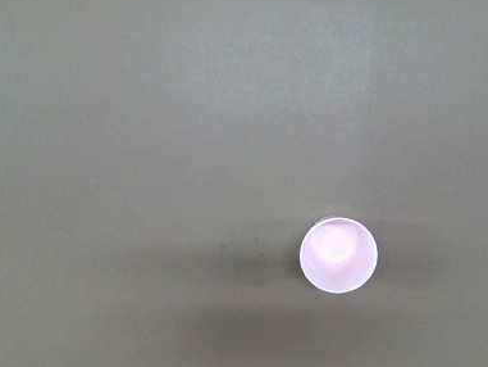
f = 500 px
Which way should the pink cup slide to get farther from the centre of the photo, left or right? right
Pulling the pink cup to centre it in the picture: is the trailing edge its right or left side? right
